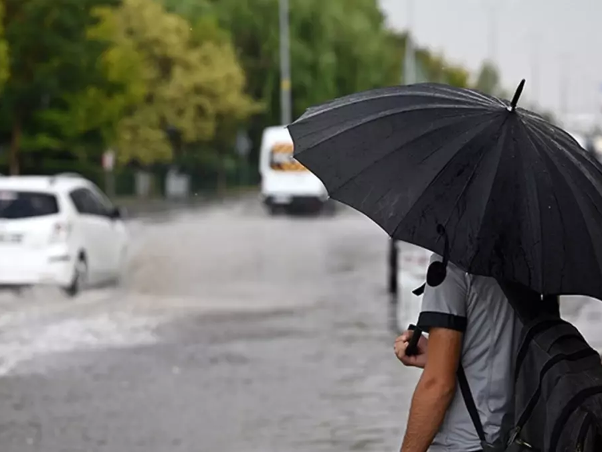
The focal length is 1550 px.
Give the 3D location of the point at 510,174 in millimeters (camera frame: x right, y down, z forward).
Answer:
(561, -138, 4172)

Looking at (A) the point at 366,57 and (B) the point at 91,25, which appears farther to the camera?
(A) the point at 366,57

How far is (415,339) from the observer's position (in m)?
4.28

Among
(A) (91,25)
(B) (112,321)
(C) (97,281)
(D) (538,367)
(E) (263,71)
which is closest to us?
(D) (538,367)

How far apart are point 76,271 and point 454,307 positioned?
15.2m

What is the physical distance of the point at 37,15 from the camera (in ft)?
145

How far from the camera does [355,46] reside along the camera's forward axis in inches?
3096

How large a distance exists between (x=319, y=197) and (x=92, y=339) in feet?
120

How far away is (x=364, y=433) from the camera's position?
9.63 m

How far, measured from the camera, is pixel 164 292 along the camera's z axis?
20.7m

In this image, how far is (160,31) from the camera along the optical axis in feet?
222

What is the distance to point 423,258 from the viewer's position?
1483cm

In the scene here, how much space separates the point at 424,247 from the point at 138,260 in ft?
78.2

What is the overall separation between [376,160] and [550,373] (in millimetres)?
833

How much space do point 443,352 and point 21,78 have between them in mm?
43202

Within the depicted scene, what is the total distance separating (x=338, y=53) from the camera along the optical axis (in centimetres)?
7805

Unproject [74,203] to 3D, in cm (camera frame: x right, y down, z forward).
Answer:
(-284, -28, 1946)

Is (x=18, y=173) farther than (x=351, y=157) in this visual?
Yes

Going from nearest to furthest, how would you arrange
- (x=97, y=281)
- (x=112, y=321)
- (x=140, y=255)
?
(x=112, y=321) < (x=97, y=281) < (x=140, y=255)

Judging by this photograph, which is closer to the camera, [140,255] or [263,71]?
[140,255]

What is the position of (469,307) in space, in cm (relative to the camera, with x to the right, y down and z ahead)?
(44, 21, 410)

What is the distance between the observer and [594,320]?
16579 mm

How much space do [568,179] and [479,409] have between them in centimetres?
69
